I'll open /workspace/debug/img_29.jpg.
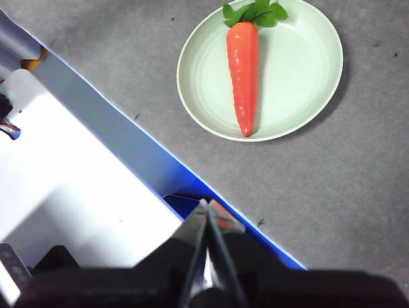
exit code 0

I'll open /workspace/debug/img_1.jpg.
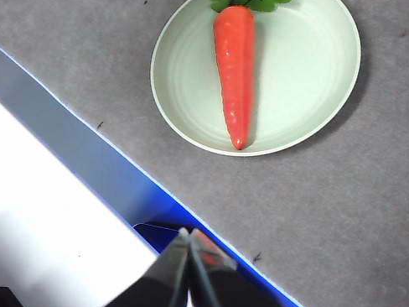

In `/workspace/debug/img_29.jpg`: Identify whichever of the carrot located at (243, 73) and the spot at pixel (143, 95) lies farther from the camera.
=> The spot at pixel (143, 95).
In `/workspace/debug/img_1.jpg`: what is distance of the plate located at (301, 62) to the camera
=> Roughly 38.2 cm.
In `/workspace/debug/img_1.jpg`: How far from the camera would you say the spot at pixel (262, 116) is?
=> Roughly 37.4 cm.
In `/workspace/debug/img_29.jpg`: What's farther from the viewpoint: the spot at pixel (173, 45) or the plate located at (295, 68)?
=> The spot at pixel (173, 45).
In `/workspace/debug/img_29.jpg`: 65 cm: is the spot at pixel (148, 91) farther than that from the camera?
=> No.
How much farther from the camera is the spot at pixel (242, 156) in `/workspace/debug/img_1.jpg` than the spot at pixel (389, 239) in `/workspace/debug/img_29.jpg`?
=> 7.1 cm.
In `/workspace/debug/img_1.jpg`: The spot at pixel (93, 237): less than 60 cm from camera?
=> Yes.
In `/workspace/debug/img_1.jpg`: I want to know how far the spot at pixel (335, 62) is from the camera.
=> Roughly 37.0 cm.
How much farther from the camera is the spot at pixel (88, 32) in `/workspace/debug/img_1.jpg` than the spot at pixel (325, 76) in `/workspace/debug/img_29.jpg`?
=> 10.9 cm.
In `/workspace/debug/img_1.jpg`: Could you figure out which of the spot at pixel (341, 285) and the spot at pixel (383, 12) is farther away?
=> The spot at pixel (383, 12).
